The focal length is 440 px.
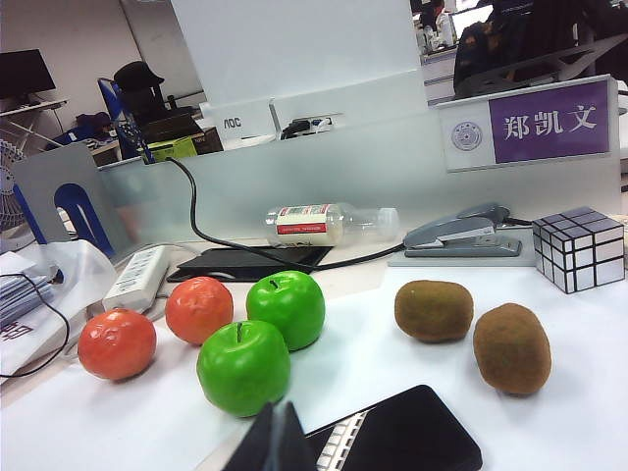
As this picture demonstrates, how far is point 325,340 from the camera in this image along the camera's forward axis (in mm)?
461

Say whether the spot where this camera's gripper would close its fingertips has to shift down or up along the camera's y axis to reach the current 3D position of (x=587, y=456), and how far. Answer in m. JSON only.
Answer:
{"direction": "down", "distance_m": 0.100}

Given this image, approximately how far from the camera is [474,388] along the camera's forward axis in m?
0.351

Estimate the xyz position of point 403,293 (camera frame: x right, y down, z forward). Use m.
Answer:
(0.077, 0.055, 0.411)

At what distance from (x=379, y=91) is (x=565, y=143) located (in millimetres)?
305

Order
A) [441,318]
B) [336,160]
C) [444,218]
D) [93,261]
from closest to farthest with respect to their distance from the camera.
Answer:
[441,318] < [444,218] < [336,160] < [93,261]

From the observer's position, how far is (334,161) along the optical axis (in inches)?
26.00

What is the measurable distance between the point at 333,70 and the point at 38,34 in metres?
4.091

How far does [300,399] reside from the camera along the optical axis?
39.2cm

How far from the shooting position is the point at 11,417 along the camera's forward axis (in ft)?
1.606

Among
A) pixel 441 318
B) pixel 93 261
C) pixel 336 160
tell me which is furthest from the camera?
pixel 93 261

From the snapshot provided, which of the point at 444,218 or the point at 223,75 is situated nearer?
the point at 444,218

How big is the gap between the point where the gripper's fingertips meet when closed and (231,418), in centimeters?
33.1

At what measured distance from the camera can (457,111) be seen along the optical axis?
546mm

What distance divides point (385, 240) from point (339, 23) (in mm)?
359

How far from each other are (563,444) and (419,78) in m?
0.542

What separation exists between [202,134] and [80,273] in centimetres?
54.1

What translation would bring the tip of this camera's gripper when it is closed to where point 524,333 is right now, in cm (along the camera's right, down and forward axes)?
(15.3, 3.2, 22.0)

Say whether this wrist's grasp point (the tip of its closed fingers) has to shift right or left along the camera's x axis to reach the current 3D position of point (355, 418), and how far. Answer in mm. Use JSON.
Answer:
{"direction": "right", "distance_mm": 36}

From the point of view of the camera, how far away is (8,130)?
3399mm

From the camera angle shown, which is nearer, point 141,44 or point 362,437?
point 362,437

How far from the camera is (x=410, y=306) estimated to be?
40.1cm

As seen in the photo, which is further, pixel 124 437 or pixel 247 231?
pixel 247 231

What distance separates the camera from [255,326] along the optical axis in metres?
0.393

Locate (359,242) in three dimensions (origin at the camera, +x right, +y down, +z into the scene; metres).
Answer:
(0.059, 0.013, 0.659)

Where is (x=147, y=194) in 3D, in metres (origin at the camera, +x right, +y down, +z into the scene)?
(-0.334, -0.076, 0.868)

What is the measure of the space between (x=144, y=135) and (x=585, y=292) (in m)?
0.984
